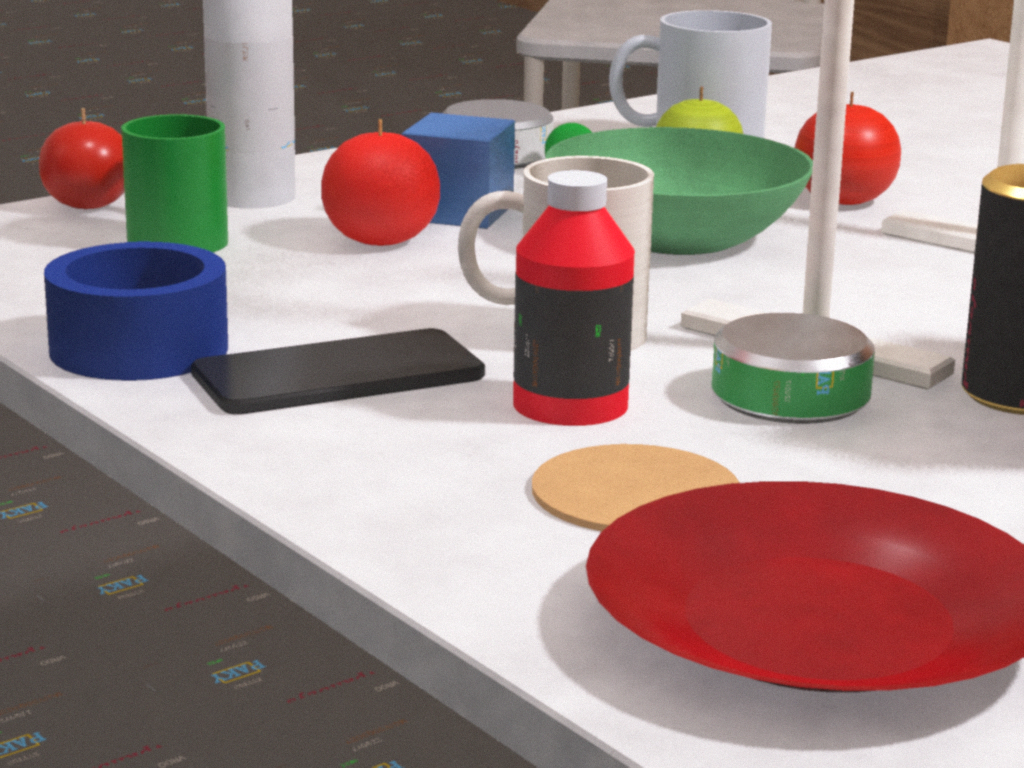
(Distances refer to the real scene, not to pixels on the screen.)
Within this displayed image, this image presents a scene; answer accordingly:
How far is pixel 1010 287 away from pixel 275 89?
0.559 m

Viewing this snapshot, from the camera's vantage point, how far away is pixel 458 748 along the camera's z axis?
6.746 ft

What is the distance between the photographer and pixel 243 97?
1.418 meters

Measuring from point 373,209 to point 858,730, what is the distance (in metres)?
0.626

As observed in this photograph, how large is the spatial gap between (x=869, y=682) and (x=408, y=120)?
146.50 inches

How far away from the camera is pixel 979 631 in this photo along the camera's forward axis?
0.858 metres

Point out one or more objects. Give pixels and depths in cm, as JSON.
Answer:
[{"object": "bowl", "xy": [704, 174], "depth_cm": 145.5}, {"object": "bottle", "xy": [573, 308], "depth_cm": 105.9}]

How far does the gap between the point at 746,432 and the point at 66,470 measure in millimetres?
1744

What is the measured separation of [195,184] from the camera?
132.6 cm

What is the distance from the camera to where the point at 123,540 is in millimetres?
2487

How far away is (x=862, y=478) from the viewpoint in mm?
1026

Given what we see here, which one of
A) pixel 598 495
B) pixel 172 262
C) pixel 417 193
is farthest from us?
pixel 417 193

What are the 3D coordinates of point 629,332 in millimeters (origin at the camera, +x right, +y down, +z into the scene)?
(61, -27, 1086)

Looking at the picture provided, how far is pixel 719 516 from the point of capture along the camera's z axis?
94.3 centimetres

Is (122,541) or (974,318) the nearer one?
(974,318)

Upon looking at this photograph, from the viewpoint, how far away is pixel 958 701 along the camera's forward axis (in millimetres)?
821

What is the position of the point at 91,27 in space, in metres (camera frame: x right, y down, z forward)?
(-1.066, -0.904, 5.318)

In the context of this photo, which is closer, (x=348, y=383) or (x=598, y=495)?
(x=598, y=495)
